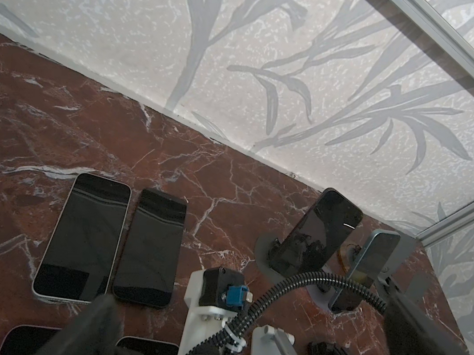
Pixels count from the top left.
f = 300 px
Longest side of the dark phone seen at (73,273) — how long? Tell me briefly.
The longest measurement of the dark phone seen at (73,273) is around 142 mm.
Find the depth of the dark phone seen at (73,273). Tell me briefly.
The distance from the camera to the dark phone seen at (73,273) is 327 mm.
